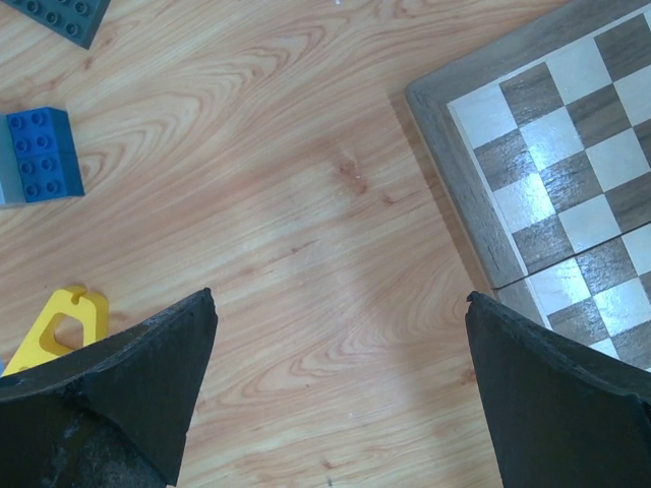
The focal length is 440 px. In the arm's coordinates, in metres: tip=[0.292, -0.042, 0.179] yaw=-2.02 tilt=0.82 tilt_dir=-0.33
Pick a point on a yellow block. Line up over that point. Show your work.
Yellow block: pixel (77, 304)
Spot straight below the gripper: (370, 254)
Error right in the image: about -0.216 m
Error up in the image: about -0.041 m
Image right, in the arm's axes = (cos(yaw), sin(yaw)) = (cos(-2.02), sin(-2.02)) = (-0.434, -0.901)
Image up, in the arm's axes = (-sin(yaw), cos(yaw)) = (0.901, -0.434)
Move = error right * image right + error up * image up = -0.216 * (-0.434, -0.901) + (-0.041) * (0.901, -0.434) = (0.057, 0.212) m
Goal = tip + move = (0.292, -0.042) + (0.057, 0.212) = (0.349, 0.170) m
Length of the move = sqrt(0.057^2 + 0.212^2) = 0.220 m
Lined up before moving (within 0.02 m)? 0.220 >= 0.02, so no
